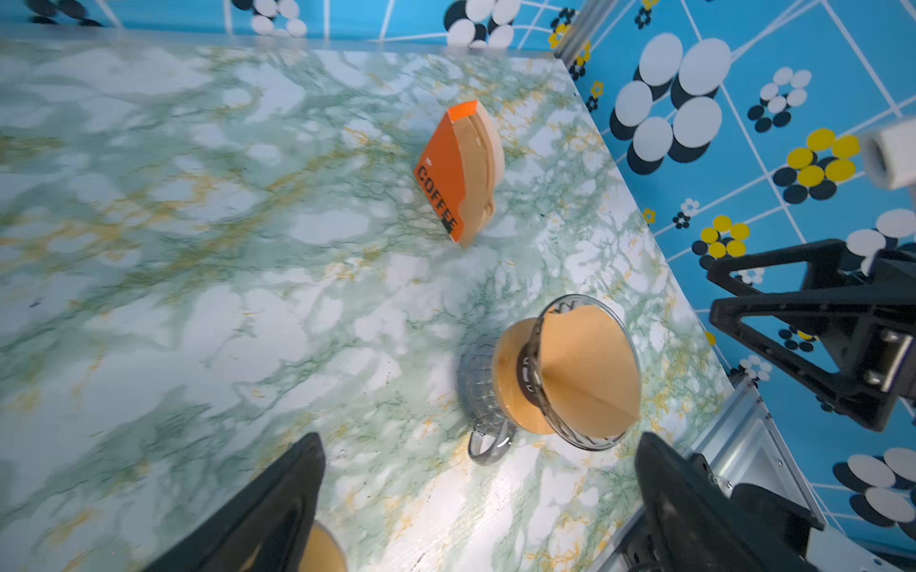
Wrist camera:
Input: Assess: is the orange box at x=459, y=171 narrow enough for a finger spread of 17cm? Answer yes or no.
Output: yes
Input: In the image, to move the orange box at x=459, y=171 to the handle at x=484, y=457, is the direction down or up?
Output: down
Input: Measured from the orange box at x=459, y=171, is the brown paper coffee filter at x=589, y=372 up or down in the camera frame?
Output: down
